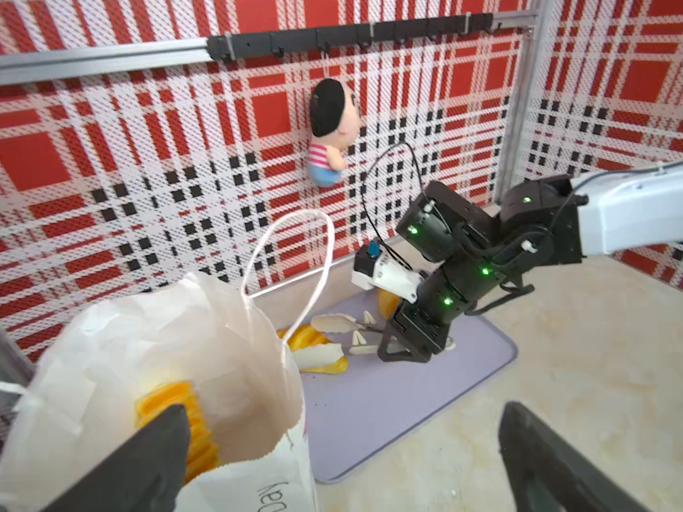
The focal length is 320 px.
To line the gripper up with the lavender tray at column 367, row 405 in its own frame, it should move 3.8cm to the right and 33.6cm down.
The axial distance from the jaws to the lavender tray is 26.0cm.
